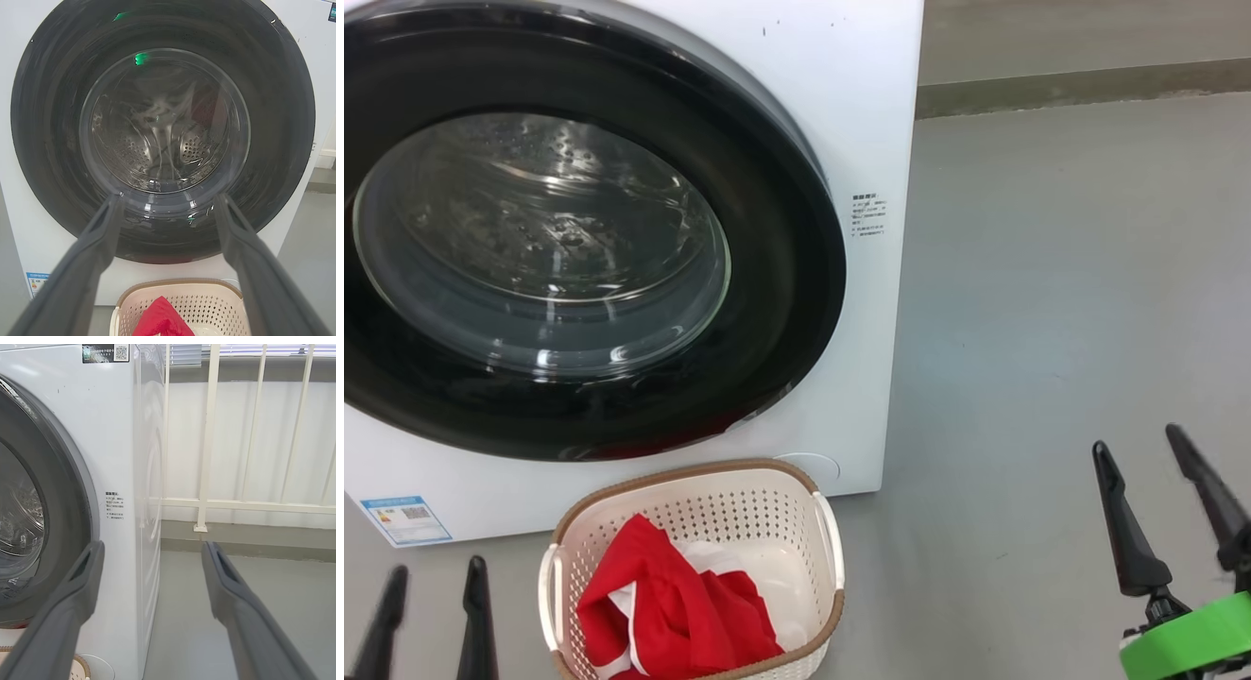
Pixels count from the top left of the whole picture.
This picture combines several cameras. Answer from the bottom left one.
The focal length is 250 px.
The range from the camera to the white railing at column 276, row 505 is 53.1 inches.
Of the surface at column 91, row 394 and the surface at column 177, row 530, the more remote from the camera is the surface at column 177, row 530.
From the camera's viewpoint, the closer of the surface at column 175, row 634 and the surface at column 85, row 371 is the surface at column 85, row 371.
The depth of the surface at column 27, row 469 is 14.7 inches.
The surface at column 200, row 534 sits 54.1 inches from the camera.
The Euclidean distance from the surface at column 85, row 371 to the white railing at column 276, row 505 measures 48.1 inches.
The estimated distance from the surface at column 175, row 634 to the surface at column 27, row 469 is 25.8 inches.
